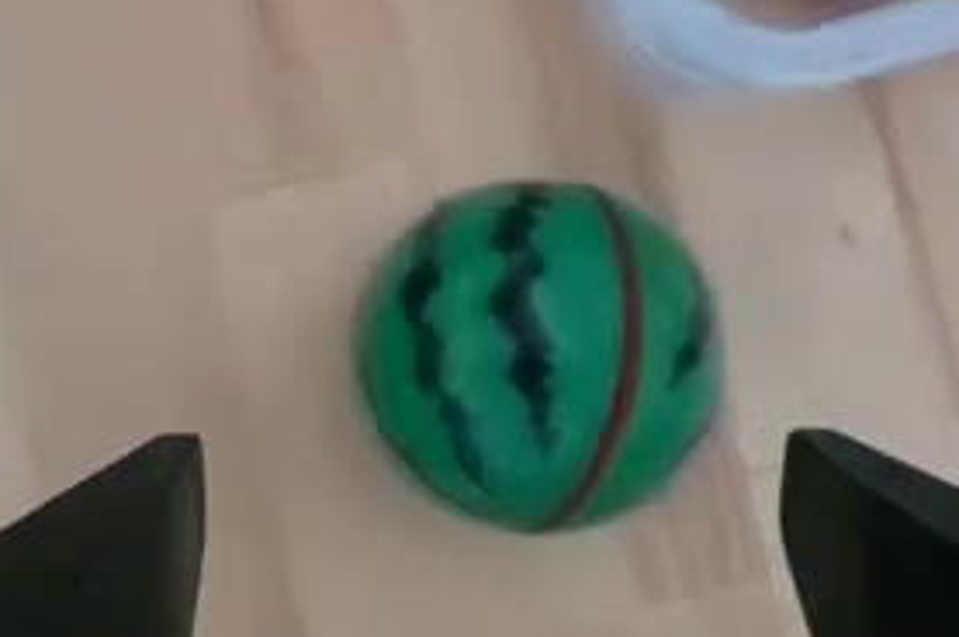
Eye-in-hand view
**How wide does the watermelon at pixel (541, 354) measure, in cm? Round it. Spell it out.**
six centimetres

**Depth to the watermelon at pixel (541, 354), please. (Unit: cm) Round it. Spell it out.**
seventeen centimetres

